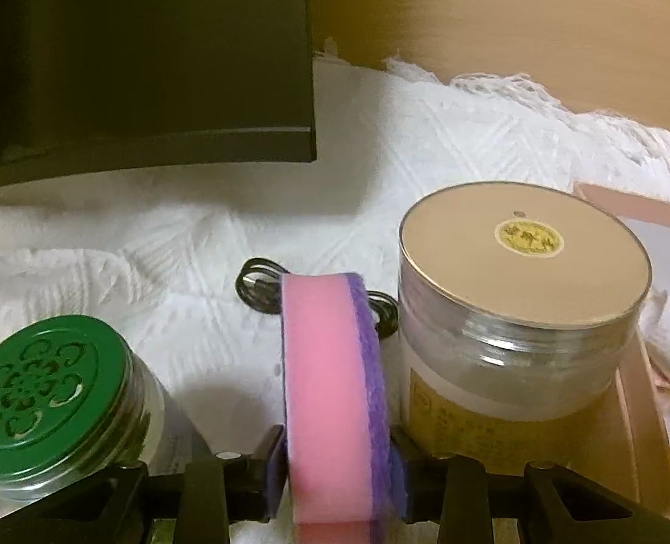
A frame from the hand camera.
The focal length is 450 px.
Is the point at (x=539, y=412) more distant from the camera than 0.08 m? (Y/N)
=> Y.
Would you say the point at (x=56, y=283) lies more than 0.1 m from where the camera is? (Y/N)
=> Y.
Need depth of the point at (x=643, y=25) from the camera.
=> 0.247 m.
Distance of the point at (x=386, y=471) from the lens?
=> 0.109 m.
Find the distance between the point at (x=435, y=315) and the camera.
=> 0.108 m.
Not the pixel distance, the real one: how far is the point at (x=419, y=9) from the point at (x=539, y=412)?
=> 0.298 m.
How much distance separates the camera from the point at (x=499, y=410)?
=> 0.109 m.
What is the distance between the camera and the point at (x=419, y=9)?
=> 0.292 m.
